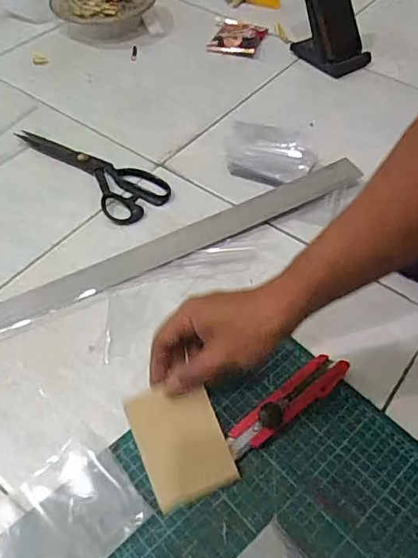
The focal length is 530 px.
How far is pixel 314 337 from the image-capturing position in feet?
1.749

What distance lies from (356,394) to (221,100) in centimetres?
50.9

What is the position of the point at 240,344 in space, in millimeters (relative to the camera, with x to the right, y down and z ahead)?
(26, 53, 425)

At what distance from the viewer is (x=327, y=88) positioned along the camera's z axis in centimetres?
83.2

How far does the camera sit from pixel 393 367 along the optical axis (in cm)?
51.7

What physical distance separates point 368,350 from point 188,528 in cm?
24.2

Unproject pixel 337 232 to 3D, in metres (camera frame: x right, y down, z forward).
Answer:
(0.101, -0.037, 0.411)

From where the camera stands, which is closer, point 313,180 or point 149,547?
point 149,547

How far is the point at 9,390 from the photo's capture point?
1.643ft

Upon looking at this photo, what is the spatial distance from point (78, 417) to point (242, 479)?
157 mm

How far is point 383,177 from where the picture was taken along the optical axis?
394mm

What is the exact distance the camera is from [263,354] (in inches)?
16.79

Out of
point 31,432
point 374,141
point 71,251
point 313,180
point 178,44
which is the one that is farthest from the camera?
point 178,44

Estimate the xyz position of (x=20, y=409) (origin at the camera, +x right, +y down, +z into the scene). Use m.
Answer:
(-0.174, 0.119, 0.489)

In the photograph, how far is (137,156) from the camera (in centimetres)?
70.7

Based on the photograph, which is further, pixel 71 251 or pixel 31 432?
pixel 71 251

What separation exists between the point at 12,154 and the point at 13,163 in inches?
0.66

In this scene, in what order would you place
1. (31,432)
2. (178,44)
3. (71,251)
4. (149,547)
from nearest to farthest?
(149,547) < (31,432) < (71,251) < (178,44)

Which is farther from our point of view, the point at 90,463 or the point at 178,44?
the point at 178,44

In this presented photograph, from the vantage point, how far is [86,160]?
0.694 m

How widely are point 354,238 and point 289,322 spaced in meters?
0.084

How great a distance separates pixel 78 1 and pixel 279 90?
0.385 metres

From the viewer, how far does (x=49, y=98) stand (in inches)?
31.32
